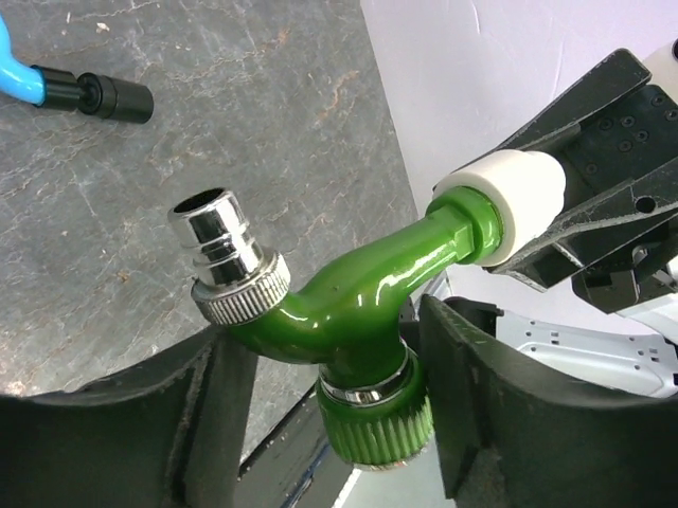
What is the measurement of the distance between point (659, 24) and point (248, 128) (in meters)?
0.59

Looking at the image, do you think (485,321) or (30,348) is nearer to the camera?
(30,348)

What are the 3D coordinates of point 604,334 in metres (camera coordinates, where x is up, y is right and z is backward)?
(-0.092, 0.300, -0.476)

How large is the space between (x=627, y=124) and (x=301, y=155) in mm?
335

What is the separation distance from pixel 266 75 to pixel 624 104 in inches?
13.71

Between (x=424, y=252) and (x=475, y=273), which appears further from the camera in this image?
(x=475, y=273)

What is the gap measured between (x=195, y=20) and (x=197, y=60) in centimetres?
3.9

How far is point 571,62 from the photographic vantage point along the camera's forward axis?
622mm

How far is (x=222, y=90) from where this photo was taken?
1.268ft

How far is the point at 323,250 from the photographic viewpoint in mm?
486

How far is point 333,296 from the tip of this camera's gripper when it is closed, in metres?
0.04

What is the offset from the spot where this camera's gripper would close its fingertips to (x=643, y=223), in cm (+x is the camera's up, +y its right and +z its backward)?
(3.4, 14.8, -5.2)

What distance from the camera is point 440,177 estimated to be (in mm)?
759

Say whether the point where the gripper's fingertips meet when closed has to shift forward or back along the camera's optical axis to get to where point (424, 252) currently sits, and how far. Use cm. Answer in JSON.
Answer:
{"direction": "back", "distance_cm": 2.5}

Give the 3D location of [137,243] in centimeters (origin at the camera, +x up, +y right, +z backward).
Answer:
(0.8, -14.7, -29.2)

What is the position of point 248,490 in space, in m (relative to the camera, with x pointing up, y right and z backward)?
(-0.041, -0.017, -0.072)

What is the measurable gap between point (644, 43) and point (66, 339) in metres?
0.76

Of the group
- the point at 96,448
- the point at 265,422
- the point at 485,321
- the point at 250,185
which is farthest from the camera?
the point at 485,321

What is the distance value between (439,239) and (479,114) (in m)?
0.65

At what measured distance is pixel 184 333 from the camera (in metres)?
0.31

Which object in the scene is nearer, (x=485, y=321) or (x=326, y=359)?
(x=326, y=359)

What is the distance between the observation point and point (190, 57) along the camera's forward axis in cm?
35.8

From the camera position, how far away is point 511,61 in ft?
2.15

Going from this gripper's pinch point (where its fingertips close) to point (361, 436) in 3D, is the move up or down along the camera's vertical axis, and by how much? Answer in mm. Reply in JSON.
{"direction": "down", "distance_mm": 30}

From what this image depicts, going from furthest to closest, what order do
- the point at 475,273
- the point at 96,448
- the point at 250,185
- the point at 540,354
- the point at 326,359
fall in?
the point at 475,273, the point at 540,354, the point at 250,185, the point at 326,359, the point at 96,448

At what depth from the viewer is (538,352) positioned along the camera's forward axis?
46.0 cm

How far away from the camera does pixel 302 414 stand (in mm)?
410
